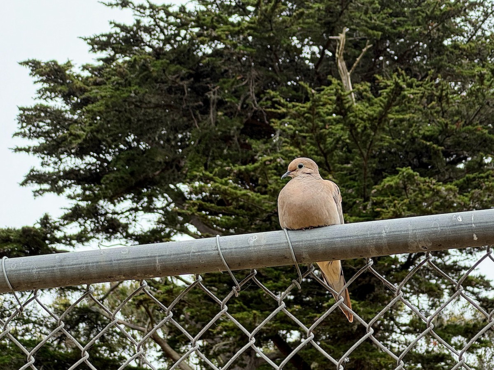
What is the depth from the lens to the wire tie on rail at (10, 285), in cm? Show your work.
Edge pixels: (3, 257), (20, 312)
True size parallel to the image plane ≈ 7.1 cm
Apparent size = √((20 − 3)² + (312 − 257)²) = 58 px
Focal length ≈ 1970 px
Distance = focal length × true size ÷ apparent size = 1970 × 7.1 ÷ 58 = 241.2 cm
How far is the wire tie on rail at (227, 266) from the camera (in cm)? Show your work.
Edge pixels: (215, 237), (238, 294)
True size parallel to the image plane ≈ 7.3 cm
Apparent size = √((238 − 215)² + (294 − 237)²) = 61 px
Distance = focal length × true size ÷ apparent size = 1970 × 7.3 ÷ 61 = 235.8 cm
